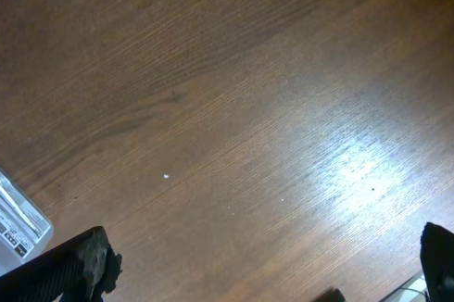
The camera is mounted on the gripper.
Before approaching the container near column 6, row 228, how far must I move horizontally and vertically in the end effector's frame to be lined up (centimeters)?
20.2 left and 9.9 down
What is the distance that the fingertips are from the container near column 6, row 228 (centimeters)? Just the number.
25.2
